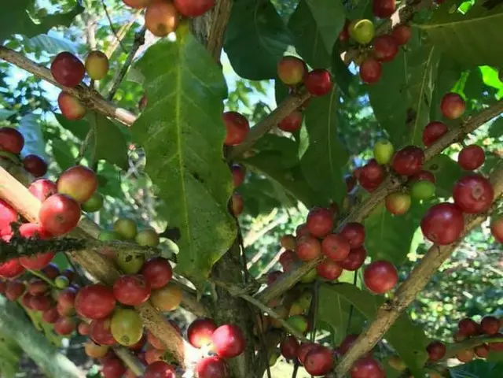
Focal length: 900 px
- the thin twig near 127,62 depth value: 13.5 inches.
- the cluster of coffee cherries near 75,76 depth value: 14.0 inches.
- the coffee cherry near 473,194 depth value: 13.2 inches.
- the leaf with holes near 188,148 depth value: 12.1 inches.
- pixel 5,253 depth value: 10.5 inches.
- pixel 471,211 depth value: 13.5 inches.
